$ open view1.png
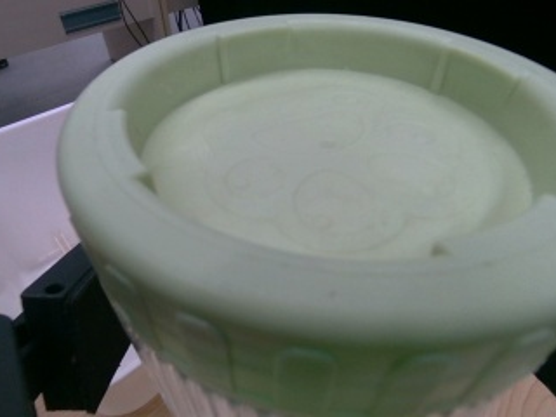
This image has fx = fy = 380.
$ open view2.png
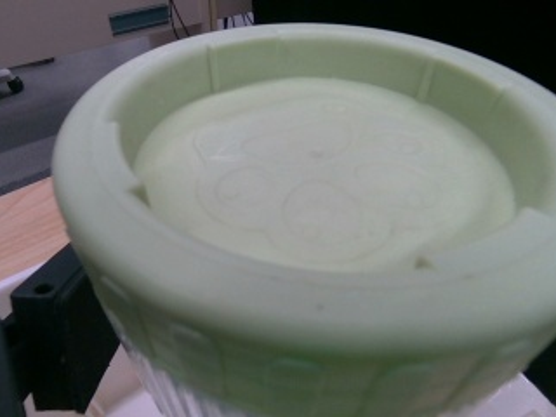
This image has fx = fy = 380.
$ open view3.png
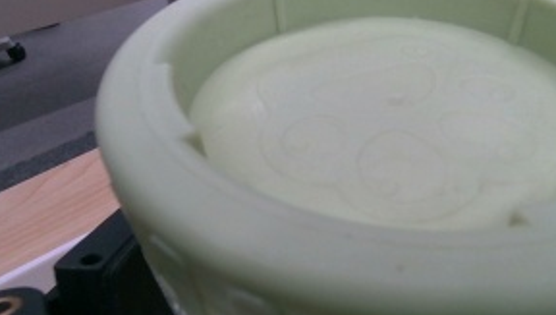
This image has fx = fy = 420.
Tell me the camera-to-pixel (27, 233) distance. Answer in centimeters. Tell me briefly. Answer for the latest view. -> Roughly 31.0 cm.
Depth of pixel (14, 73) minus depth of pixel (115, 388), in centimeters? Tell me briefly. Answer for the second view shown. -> My estimate is 154.1 cm.
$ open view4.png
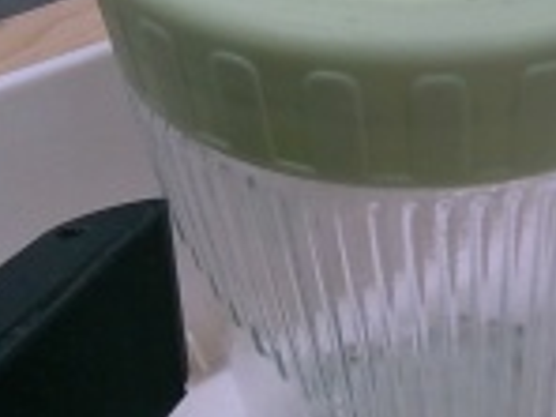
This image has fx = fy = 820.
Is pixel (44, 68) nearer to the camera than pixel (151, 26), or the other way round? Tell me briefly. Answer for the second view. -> It's pixel (151, 26).
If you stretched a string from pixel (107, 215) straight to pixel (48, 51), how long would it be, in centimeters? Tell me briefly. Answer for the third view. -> They're about 177.0 cm apart.
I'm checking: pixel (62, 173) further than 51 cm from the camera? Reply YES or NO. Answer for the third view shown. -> NO.
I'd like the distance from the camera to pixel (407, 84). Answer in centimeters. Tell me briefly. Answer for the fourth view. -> 7.1 cm.
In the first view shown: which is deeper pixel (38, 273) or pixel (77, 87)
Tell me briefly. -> Pixel (77, 87) is more distant.
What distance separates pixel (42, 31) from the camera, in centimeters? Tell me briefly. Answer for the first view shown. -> I'd say 121.6 cm.
